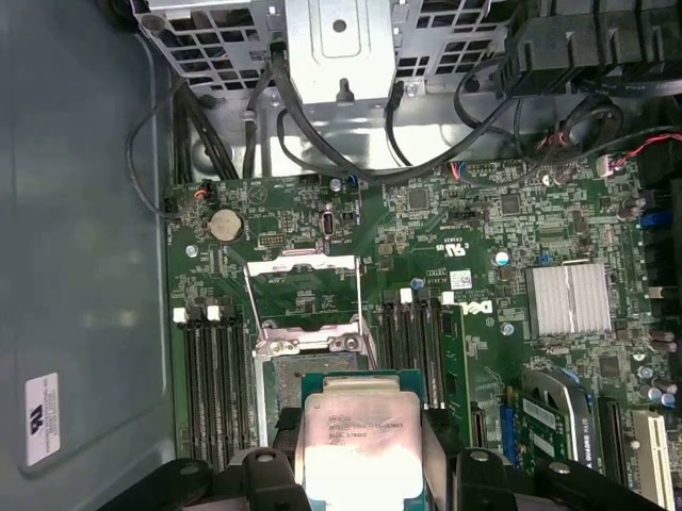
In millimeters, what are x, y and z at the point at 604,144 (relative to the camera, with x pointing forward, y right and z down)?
(262, 166, -73)

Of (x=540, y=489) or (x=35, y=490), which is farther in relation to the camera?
(x=35, y=490)

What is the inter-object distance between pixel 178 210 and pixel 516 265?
217mm

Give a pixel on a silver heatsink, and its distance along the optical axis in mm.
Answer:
[571,297], 253 mm

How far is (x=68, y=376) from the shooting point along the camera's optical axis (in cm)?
17.1

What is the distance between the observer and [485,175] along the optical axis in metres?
0.269

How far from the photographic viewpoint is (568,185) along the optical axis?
267 mm

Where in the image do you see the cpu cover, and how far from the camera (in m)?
(303, 291), 0.266 m

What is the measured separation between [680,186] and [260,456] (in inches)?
10.45

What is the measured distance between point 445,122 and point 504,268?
0.347 feet

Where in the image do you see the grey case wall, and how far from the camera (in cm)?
(75,266), 17.8 cm

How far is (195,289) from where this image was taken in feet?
0.877

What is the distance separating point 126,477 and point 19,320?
0.354ft

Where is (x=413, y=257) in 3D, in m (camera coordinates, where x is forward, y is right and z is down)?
(0.266, 0.047, -0.002)

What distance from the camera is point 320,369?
25.9 centimetres

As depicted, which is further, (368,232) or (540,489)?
(368,232)

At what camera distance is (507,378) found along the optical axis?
260mm

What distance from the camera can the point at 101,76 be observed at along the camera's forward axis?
0.210 m

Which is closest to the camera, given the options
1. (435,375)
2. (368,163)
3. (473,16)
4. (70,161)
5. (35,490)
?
(35,490)

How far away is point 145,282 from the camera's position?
24.3 centimetres
